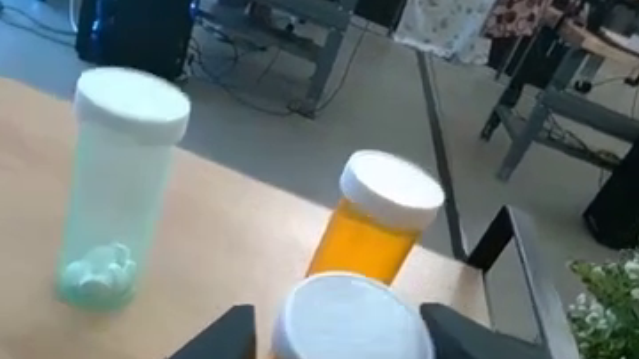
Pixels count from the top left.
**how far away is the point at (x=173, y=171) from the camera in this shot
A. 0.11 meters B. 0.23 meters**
B

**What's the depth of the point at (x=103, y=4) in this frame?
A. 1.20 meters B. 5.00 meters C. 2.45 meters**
C

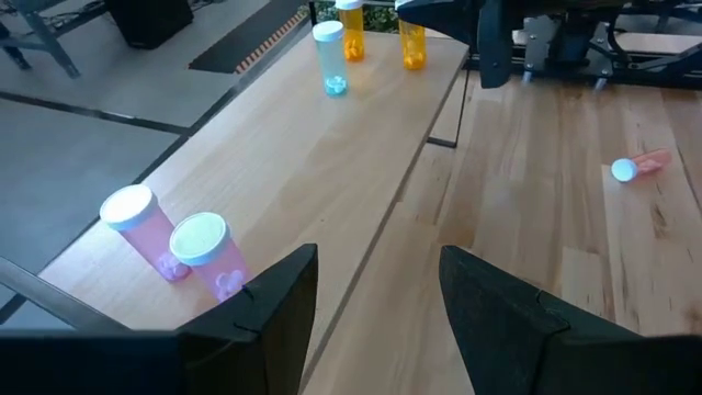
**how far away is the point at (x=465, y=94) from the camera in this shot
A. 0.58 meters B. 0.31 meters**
A

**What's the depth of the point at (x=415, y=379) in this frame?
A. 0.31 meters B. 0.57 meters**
A

